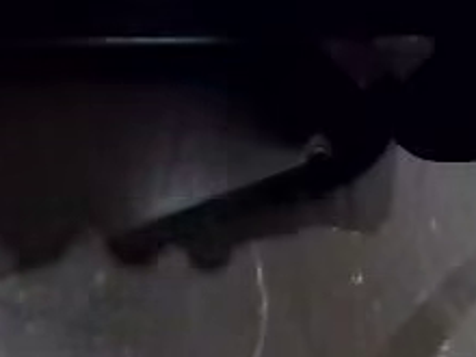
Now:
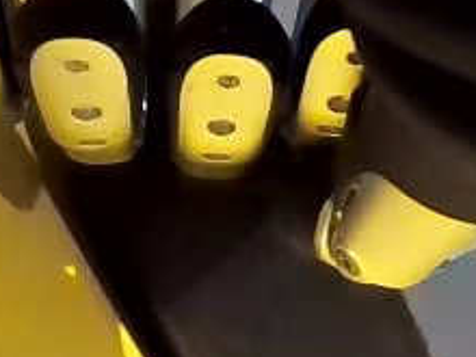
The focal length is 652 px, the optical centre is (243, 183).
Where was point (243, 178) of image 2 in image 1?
moved
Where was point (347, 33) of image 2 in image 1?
moved
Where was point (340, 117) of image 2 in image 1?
moved
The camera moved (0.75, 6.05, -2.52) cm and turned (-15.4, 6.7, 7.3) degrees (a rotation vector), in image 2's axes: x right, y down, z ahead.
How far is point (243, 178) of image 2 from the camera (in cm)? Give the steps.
Same point in image 1: it moved, so can't triangulate
Depth by eye ≈ 8.2 cm
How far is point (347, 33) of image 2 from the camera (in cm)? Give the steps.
Same point in image 1: it moved, so can't triangulate
Depth by eye ≈ 7.0 cm
